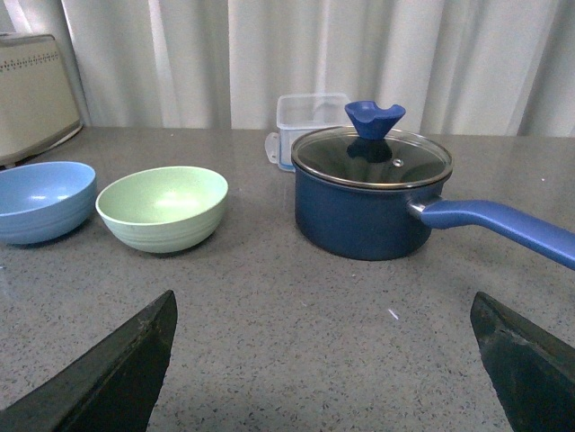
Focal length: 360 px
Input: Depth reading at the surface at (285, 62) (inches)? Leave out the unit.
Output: 27.5
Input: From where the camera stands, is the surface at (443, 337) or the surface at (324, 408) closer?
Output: surface at (324, 408)
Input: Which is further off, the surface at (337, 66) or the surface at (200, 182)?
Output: surface at (337, 66)
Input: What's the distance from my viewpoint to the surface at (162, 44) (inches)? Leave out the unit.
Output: 26.6
